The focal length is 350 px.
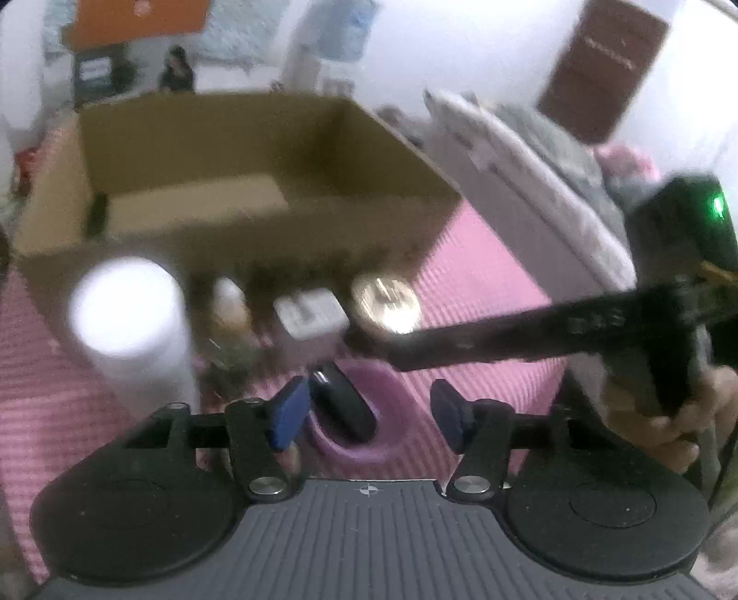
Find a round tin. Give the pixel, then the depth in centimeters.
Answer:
(385, 303), 25.4 centimeters

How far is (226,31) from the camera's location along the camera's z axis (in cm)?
111.6

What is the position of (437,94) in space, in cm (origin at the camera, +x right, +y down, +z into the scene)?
(16.2, -52.8, 73.7)

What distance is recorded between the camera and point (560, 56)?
198.2cm

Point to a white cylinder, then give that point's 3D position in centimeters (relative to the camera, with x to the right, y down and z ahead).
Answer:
(129, 317), at (-9.9, 0.5, 11.7)

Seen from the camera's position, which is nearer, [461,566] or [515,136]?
[461,566]

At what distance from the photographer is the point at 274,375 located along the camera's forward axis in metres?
0.23

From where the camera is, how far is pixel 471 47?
1723 millimetres

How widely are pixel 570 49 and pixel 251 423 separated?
322.9 centimetres

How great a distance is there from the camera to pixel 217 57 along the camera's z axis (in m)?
1.20

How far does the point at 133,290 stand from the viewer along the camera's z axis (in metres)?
0.12

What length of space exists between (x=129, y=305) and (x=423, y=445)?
0.20 m

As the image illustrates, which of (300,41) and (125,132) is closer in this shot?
(125,132)

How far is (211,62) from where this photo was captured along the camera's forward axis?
1207 mm

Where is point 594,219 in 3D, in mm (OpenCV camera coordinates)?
(418, -163, 542)

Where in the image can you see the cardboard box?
(240, 153)

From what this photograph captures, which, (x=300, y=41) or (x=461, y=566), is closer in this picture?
(x=461, y=566)

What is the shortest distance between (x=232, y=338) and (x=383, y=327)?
0.359 feet

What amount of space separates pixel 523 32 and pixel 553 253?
2284 millimetres

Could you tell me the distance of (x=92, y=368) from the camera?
0.18 metres
